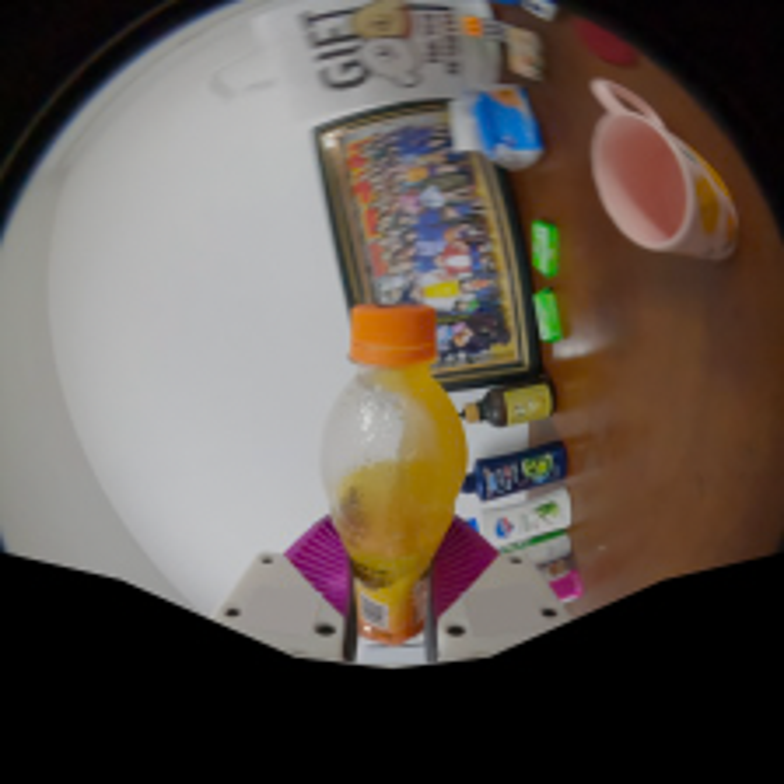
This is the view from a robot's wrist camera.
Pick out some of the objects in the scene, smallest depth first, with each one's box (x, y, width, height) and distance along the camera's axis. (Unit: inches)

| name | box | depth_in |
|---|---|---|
| small green box | [532, 220, 28, 56] | 14.4 |
| small green box | [532, 287, 32, 56] | 17.2 |
| dark blue bottle | [462, 441, 105, 59] | 18.9 |
| brown glass bottle | [462, 378, 91, 49] | 19.7 |
| framed group photo | [315, 102, 224, 286] | 19.8 |

